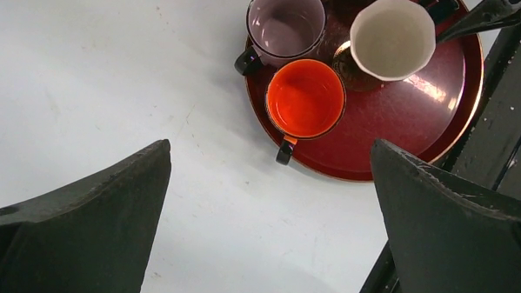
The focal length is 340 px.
Which way is the black handle seen at 249,63 from the fingertips, left or right, and how far?
2.6 centimetres left.
How far does the hand have to reach forward to get level with the black handle seen at 249,63?
20.4 centimetres.
Which is closest to the pincers, the orange mug seen at 304,95 or the dark red plate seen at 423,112?
The orange mug.
How far ahead along the tool axis is the purple mug seen at 285,15 from the TCP?
30.0 centimetres.
